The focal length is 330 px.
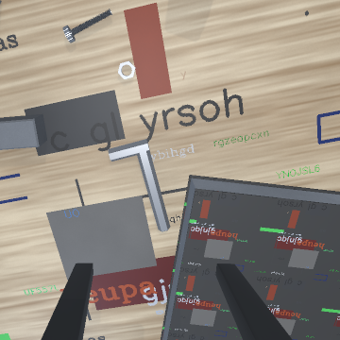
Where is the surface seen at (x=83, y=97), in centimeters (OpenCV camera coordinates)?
(-5.5, -4.6, 20.4)

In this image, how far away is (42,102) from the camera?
0.20 metres

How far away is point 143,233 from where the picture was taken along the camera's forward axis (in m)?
0.24

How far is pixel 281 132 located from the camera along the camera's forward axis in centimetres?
22.3

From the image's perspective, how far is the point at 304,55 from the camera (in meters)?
0.21

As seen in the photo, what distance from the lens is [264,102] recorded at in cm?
21.6

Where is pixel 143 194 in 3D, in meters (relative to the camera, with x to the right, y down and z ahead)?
(-0.019, 0.017, 0.229)

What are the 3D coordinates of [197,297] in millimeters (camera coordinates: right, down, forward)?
(18, 87, 228)

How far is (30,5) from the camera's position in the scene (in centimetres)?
18.5

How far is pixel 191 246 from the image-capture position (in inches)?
8.45

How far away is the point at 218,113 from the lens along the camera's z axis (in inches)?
8.49

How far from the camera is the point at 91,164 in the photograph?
219 millimetres
